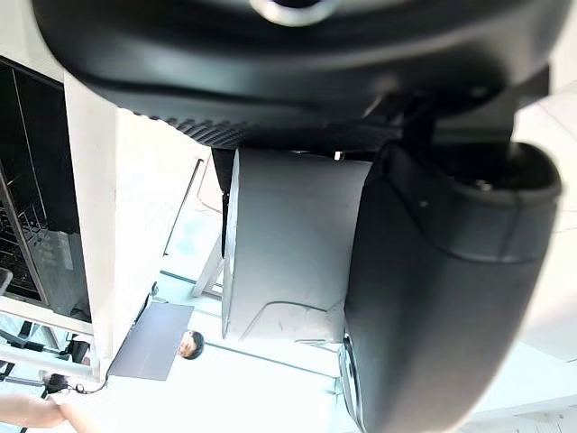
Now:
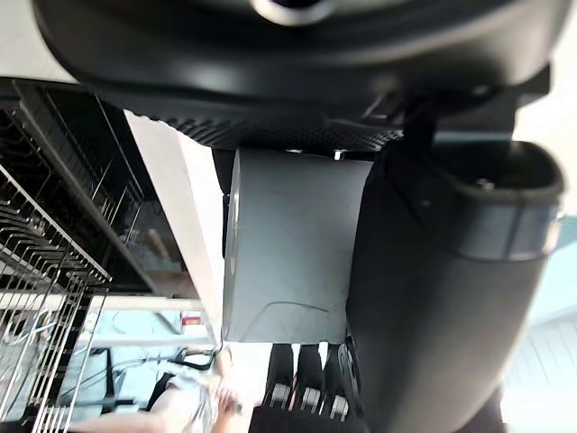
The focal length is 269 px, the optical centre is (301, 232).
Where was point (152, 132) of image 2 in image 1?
[88, 146]
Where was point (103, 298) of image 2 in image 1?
out of view
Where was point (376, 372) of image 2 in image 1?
on the gripper
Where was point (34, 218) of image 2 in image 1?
out of view
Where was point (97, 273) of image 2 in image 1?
out of view
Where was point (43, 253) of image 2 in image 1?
out of view
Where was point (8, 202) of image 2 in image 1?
out of view
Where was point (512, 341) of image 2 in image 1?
on the gripper
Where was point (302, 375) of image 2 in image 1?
out of view
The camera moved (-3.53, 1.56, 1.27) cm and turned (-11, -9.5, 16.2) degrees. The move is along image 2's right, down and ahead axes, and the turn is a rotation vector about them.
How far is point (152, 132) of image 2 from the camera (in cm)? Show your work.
Match in image 1: (88, 146)
Lens distortion: small
Corrected for the turn = (88, 146) rotated by (11, 9.5, -16.2) degrees = (122, 155)
Shift in x = 122 − 152 = -30 px
Pixels from centre = 122 − 301 = -179 px
Depth = (focal length × move right − pixels from centre × move ahead) ÷ shift = (269 × (-3.53) − (-179) × 1.27) ÷ (-30) = (-949.57 − (-227.33)) ÷ (-30) = -722.24 ÷ (-30) = 24.1 cm
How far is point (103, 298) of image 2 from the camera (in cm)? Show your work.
Match in image 1: out of view, so can't triangulate
Depth by eye ≈ 65.6 cm
